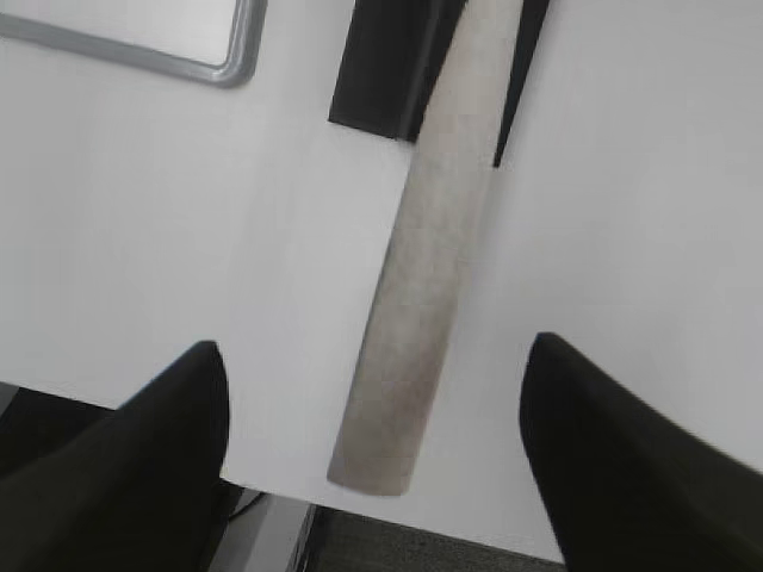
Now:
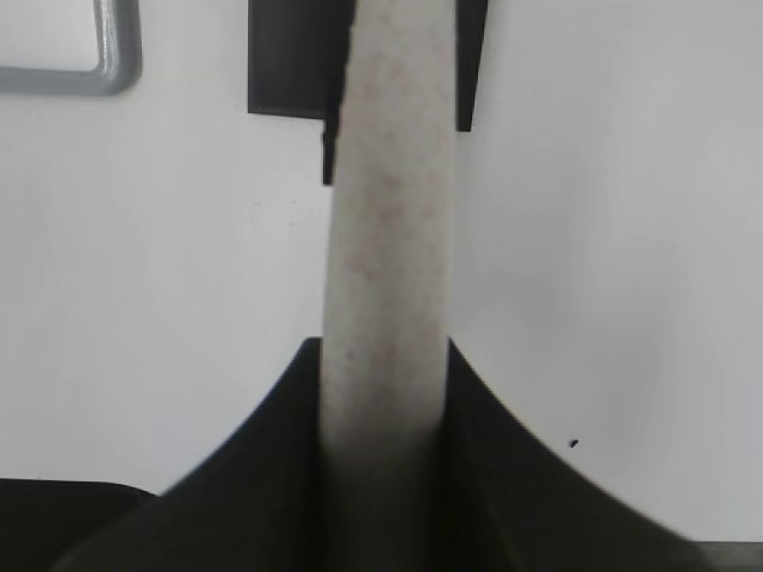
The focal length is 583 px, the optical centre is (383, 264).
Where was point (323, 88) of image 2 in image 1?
[390, 111]
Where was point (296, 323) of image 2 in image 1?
[327, 300]
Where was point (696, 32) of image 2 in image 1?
[684, 121]
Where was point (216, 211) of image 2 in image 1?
[284, 193]
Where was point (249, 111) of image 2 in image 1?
[329, 119]
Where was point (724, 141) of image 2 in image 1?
[698, 211]
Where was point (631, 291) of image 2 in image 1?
[609, 324]
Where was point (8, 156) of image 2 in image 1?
[133, 120]
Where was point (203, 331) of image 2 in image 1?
[249, 293]
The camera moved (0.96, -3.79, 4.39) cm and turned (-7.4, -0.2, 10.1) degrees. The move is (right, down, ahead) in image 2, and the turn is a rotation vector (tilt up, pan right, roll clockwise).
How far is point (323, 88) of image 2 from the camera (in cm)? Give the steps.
Same point in image 1: (390, 111)
Lens distortion: small
With the camera's turn undone = (390, 111) rotated by (7.4, 0.2, -10.1) degrees = (357, 29)
Parallax in y = 29 - 88 = -59 px
Pixels from centre = 29 - 264 = -235 px
Depth = (focal length * move down - pixels from centre * move ahead) / parallax = (583 * (-3.79) - (-235) * 4.39) / (-59) = (-2209.57 - (-1031.65)) / (-59) = -1177.92 / (-59) = 20.0 cm
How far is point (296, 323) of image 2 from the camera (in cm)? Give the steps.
Same point in image 1: (327, 300)
Lens distortion: small
With the camera's turn undone = (327, 300) rotated by (7.4, 0.2, -10.1) degrees = (330, 234)
Parallax in y = 234 - 323 = -89 px
Pixels from centre = 234 - 264 = -30 px
Depth = (focal length * move down - pixels from centre * move ahead) / parallax = (583 * (-3.79) - (-30) * 4.39) / (-89) = (-2209.57 - (-131.7)) / (-89) = -2077.87 / (-89) = 23.3 cm
